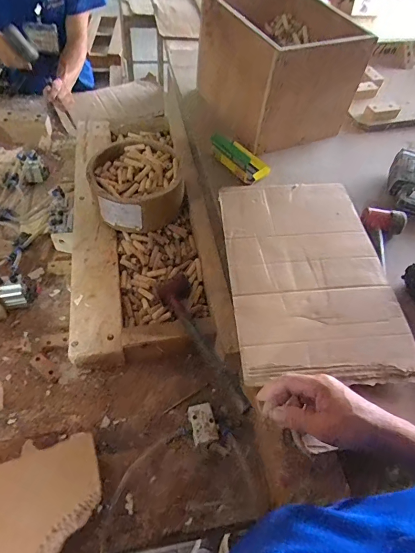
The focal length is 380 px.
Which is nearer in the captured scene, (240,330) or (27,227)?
(240,330)

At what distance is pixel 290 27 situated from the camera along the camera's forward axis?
99.1cm

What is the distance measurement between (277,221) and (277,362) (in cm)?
29.0

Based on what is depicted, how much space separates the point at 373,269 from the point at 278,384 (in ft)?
1.042

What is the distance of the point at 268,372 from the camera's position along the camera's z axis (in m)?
0.569

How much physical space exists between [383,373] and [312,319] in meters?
0.131

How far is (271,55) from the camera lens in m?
0.791

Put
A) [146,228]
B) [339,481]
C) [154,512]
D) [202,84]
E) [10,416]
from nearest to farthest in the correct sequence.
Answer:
1. [339,481]
2. [154,512]
3. [10,416]
4. [146,228]
5. [202,84]

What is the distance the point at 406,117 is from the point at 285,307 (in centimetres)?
72.0

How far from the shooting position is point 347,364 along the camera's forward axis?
0.572m

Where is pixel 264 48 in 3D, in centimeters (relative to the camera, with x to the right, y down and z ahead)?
(11.9, -47.4, 78.2)

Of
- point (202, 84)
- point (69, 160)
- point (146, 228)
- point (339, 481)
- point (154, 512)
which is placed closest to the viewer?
point (339, 481)

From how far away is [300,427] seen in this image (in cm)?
46.4

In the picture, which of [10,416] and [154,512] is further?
[10,416]

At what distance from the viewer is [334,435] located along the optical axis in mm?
443

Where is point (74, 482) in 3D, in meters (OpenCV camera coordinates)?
(-0.212, 0.329, 0.600)

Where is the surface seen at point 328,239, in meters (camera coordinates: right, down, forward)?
(0.229, -0.070, 0.712)

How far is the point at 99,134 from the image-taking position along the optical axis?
1.191 meters

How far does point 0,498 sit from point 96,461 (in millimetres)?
154

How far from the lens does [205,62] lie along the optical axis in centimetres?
100.4

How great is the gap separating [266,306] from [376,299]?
0.188 metres

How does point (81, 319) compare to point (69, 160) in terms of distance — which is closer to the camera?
point (81, 319)

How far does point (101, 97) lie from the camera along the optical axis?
4.682 feet
